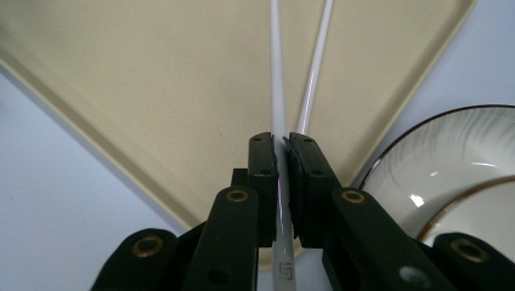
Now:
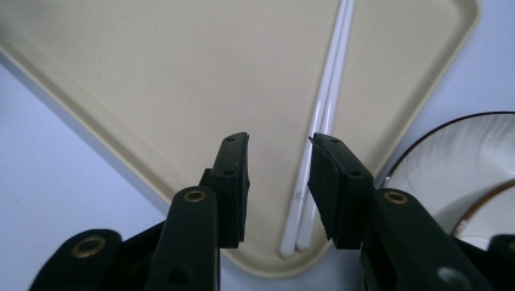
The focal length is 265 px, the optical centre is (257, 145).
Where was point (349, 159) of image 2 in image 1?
on the gripper
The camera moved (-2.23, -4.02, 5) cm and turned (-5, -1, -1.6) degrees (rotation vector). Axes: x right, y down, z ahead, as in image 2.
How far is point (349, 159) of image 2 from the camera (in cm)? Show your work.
Match in image 1: it moves with the camera, so can't triangulate
Depth ≈ 8.2 cm
